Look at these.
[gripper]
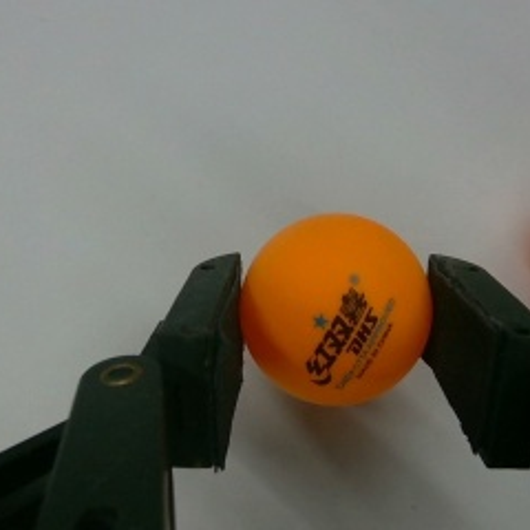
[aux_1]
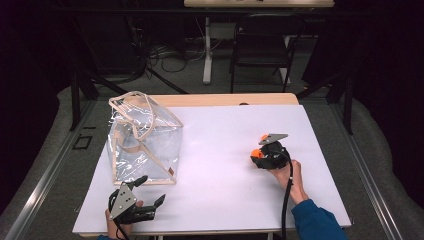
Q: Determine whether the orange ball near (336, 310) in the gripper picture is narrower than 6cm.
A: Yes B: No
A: A
